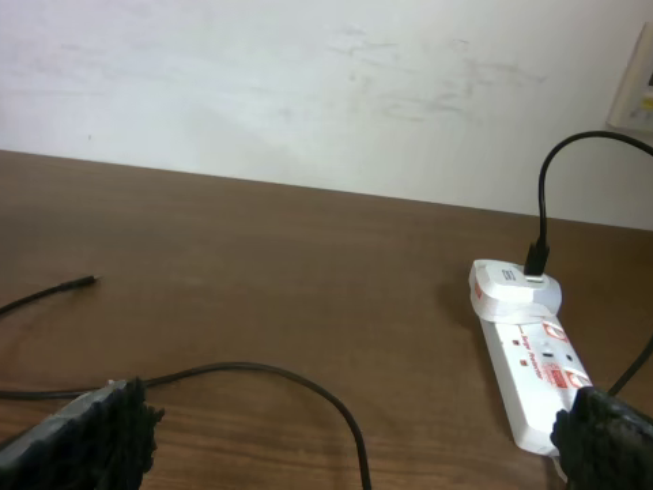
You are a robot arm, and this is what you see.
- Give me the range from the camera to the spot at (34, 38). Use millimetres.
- 569mm
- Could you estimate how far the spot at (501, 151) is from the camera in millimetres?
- 580mm
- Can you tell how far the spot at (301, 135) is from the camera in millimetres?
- 596mm
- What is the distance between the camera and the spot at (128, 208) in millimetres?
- 526mm
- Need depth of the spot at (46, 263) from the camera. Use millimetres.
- 422mm
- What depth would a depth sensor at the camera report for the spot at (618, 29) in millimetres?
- 496mm
